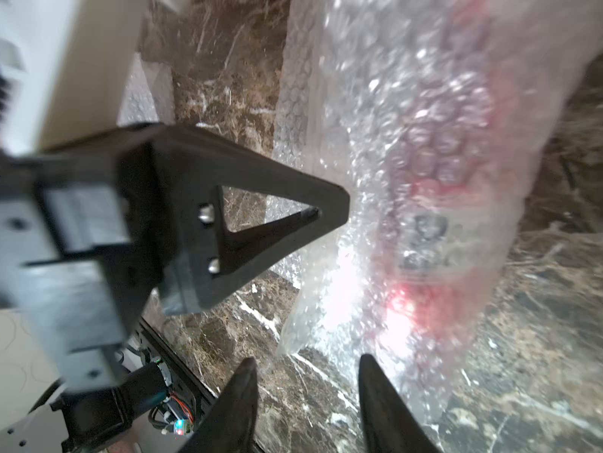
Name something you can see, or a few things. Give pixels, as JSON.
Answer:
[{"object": "wrapped bottle", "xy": [447, 176]}]

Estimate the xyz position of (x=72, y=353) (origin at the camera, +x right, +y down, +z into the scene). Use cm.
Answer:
(-6.4, 3.3, 7.2)

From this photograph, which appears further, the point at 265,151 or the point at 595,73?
the point at 265,151

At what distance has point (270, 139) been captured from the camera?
0.230 metres

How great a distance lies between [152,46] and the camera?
337 mm

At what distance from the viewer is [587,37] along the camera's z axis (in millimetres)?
107

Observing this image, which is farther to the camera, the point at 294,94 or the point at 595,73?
the point at 294,94

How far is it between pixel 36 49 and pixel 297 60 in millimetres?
168

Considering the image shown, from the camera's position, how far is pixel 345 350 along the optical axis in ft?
0.687

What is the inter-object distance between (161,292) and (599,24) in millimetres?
210

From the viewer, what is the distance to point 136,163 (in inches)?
2.80

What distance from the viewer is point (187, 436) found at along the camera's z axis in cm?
43.8

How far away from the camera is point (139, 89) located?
26.3 cm

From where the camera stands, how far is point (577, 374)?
0.407ft

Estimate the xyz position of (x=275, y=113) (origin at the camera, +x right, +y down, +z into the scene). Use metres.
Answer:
(-0.023, -0.092, 0.222)

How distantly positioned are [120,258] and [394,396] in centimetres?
8.7

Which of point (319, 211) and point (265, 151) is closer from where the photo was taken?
point (319, 211)

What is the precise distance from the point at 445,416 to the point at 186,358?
1.232 feet
